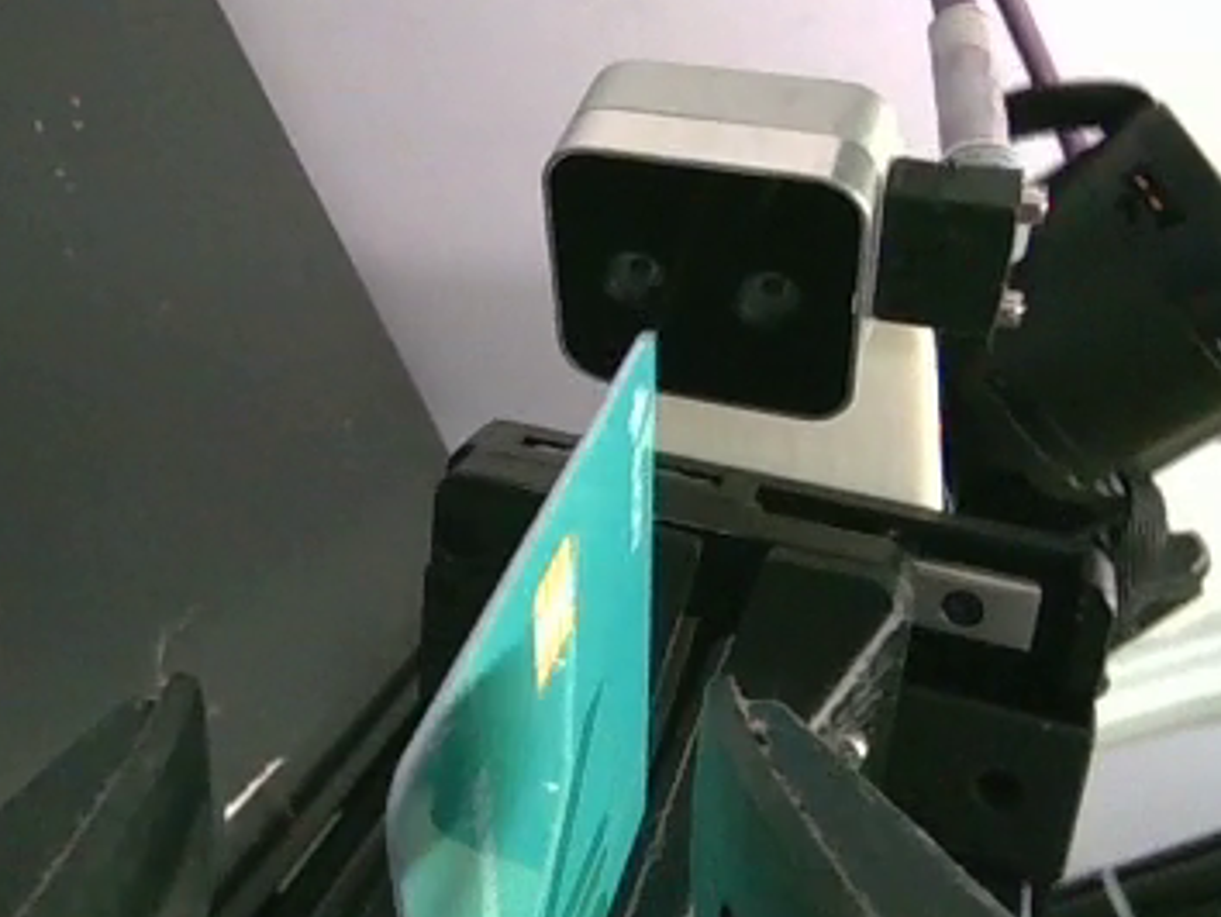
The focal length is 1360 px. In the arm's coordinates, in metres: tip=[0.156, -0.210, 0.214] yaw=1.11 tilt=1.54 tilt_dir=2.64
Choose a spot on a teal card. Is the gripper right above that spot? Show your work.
Teal card: pixel (522, 777)
Where the gripper would land: (452, 765)
Error right in the picture: about 0.007 m
Error up in the picture: about 0.004 m
Picture right, in the arm's axes = (cos(yaw), sin(yaw)) = (cos(1.11), sin(1.11)) = (0.445, 0.896)
Picture up, in the arm's axes = (-sin(yaw), cos(yaw)) = (-0.896, 0.445)
Move = error right * picture right + error up * picture up = 0.007 * (0.445, 0.896) + 0.004 * (-0.896, 0.445) = (0.000, 0.008) m
New position = tip + move = (0.156, -0.210) + (0.000, 0.008) = (0.156, -0.202) m
Length of the move = sqrt(0.000^2 + 0.008^2) = 0.008 m
Lined up (within 0.02 m)? 0.008 < 0.02, so yes
